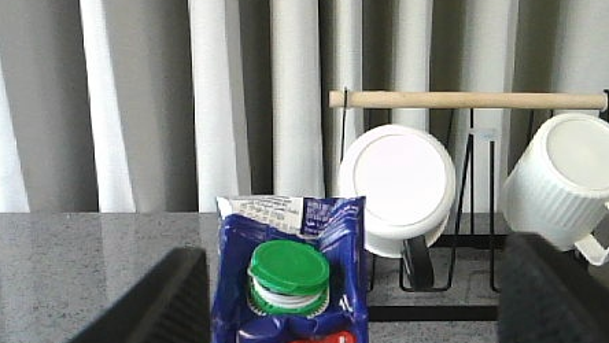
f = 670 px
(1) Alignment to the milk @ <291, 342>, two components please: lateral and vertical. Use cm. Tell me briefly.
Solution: You'd go 2.7 cm to the left and 8.9 cm down.
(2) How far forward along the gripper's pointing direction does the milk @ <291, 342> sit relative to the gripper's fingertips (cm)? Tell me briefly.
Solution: The milk @ <291, 342>: 10.2 cm.
